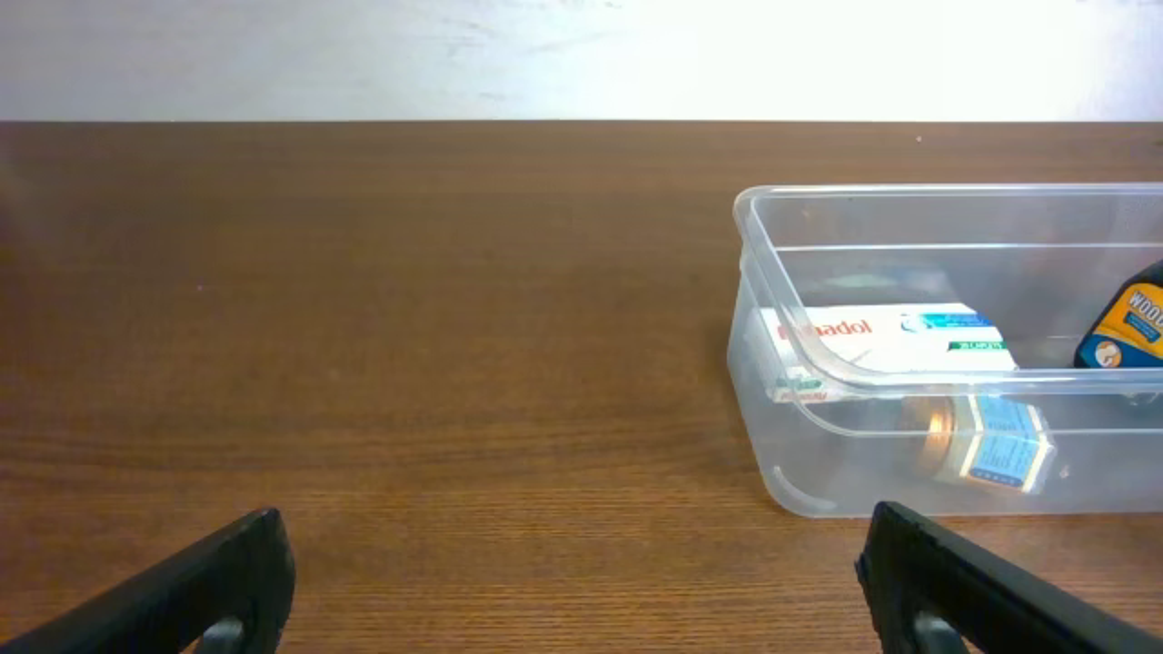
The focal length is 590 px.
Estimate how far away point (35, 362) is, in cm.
32.2
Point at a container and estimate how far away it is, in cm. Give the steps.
Location: (1027, 253)
Edges: (945, 185), (947, 512)
Apparent span = √((947 - 945)² + (512 - 185)²) = 327 px
True span ≈ 15.7 cm
Distance = focal length × true span / apparent span = 590 × 15.7 / 327 = 28.3 cm
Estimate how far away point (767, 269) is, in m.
0.240
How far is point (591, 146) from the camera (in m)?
0.543
